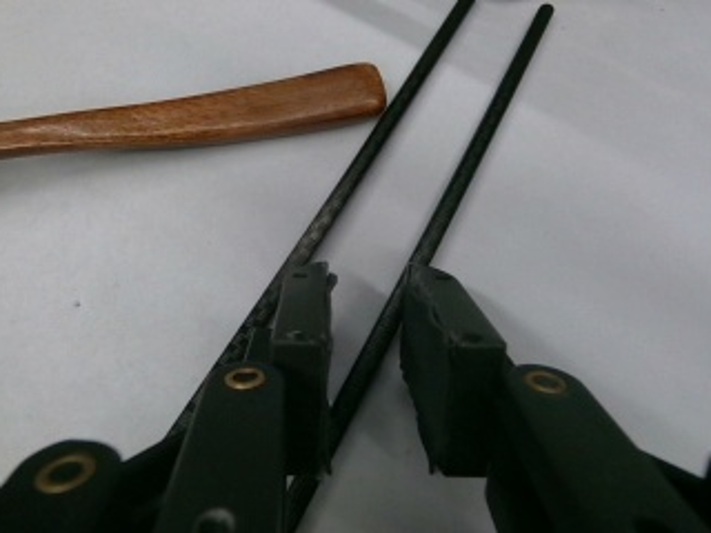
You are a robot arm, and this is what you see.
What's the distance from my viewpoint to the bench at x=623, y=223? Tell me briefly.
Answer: 0.123 m, roughly.
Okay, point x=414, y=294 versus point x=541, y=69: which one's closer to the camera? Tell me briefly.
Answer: Point x=414, y=294 is closer to the camera.
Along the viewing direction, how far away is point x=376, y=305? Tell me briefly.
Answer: It's 0.112 m away.
